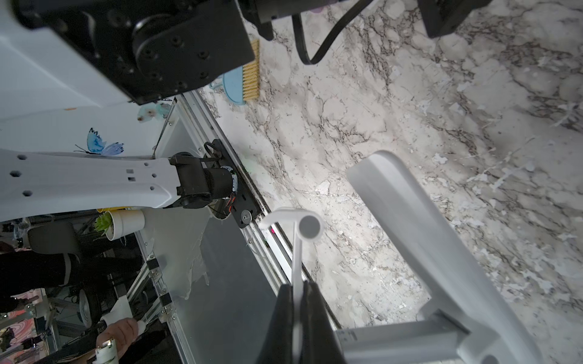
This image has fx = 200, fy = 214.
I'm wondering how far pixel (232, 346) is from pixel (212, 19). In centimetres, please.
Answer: 62.5 cm
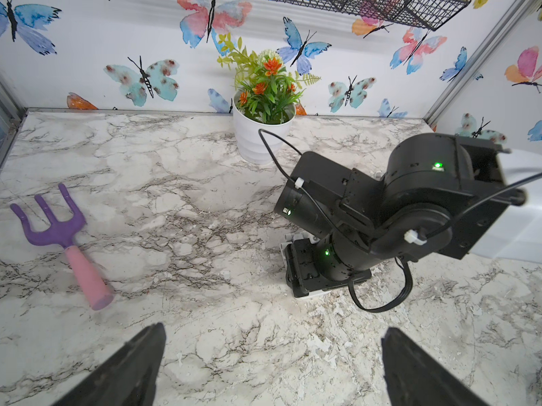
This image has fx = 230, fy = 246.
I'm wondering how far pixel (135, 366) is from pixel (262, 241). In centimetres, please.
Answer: 34.9 cm
